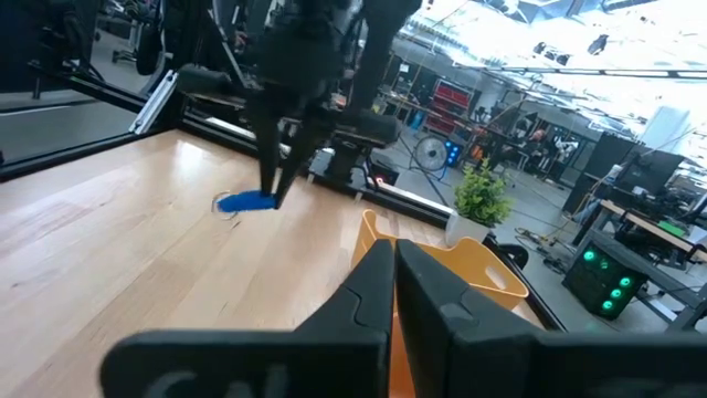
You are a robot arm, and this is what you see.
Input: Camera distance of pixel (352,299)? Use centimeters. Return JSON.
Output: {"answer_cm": 6.9}
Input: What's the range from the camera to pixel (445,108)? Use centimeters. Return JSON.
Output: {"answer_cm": 463.9}
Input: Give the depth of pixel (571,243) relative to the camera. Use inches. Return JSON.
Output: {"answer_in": 149.8}
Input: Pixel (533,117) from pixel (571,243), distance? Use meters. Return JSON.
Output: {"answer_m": 1.675}
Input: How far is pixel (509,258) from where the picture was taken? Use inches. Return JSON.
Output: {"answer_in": 29.4}
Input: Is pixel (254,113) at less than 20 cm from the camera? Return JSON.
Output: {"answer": false}
